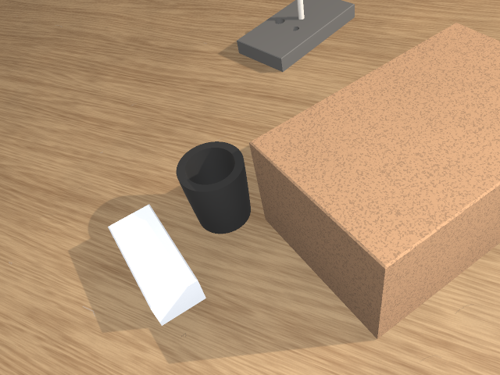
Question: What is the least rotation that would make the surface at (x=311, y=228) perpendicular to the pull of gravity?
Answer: 90 degrees

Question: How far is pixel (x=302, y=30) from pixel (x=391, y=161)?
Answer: 8 inches

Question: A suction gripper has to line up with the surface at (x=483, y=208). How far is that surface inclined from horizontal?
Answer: 90 degrees

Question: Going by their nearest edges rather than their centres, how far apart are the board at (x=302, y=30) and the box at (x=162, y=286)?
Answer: 6 inches

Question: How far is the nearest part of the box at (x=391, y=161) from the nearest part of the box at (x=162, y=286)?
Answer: 2 inches

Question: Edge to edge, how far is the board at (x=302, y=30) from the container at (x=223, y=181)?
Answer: 5 inches

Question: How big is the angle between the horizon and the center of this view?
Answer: 48 degrees

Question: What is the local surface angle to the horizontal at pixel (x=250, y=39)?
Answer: 0 degrees

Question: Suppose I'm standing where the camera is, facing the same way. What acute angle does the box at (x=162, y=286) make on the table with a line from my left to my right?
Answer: 58 degrees

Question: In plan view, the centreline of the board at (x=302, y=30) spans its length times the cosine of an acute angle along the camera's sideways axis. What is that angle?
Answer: 45 degrees

